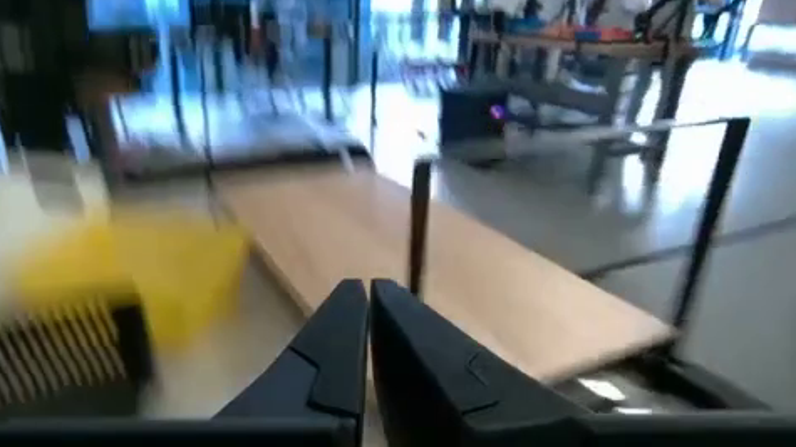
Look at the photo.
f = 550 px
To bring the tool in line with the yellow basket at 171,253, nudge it left.
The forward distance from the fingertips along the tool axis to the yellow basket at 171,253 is 36.6 centimeters.
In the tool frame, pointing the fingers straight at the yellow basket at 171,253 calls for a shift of 15.5 centimeters to the left and 15.1 centimeters down.
